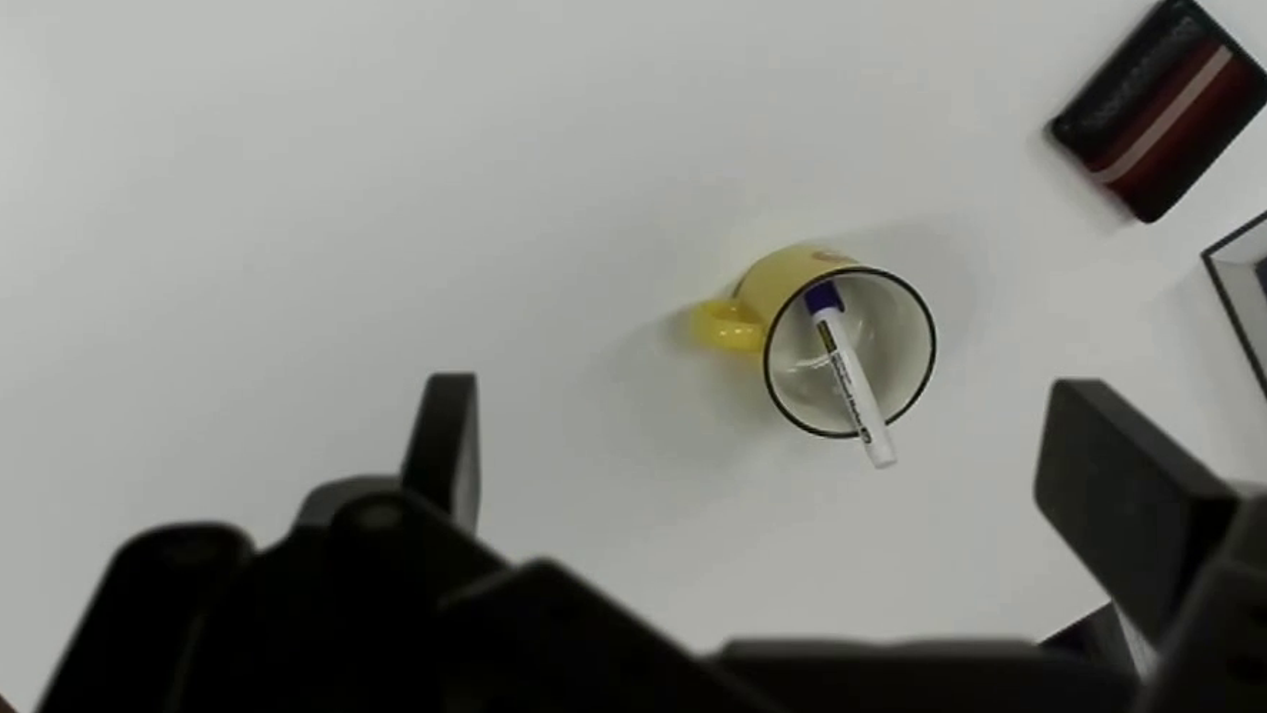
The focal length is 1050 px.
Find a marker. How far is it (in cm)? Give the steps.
Pixel: (820, 297)
Edges: (816, 285), (888, 466)
Span in the image = sqrt((888 - 816)^2 + (466 - 285)^2) = 195 px
Physical span ≈ 10.8 cm
Distance from the camera = focal length * physical span / span in the image = 1050 * 10.8 / 195 = 58.2 cm
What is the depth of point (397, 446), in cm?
63.2
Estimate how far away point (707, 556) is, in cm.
67.8
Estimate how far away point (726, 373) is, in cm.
64.7
